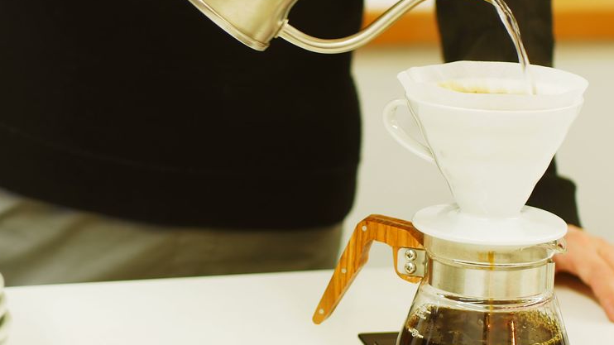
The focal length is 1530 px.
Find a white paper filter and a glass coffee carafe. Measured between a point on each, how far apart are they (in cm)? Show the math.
White paper filter: at (491, 86), depth: about 98.9 cm
Glass coffee carafe: at (467, 308), depth: about 98.0 cm
Offset across the image: about 14.5 cm
Depth offset = 98.9 - 98.0 = 0.9 cm
Straight-line distance = sqrt(offset across the image^2 + depth offset^2) = sqrt(14.5^2 + 0.9^2) = 14.5 cm
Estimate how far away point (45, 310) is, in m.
1.139
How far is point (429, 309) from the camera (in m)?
0.997
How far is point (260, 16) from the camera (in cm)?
88.1
